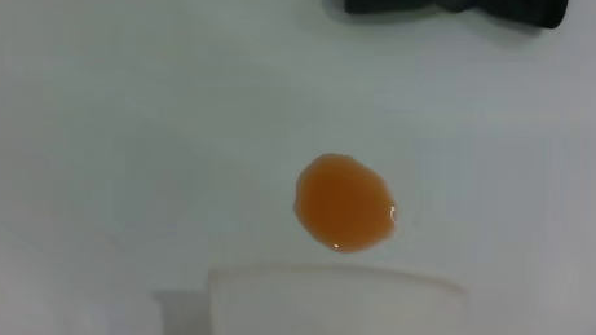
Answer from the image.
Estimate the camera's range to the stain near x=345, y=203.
285 mm.
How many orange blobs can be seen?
Just one.
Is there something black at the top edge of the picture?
Yes, a black object pokes in at the top, right of the middle.
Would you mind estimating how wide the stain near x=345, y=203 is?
37 mm.
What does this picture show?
A glossy, roundish orange patch on a pale grey surface, with a whitish object at the bottom edge and part of a black object at the top.
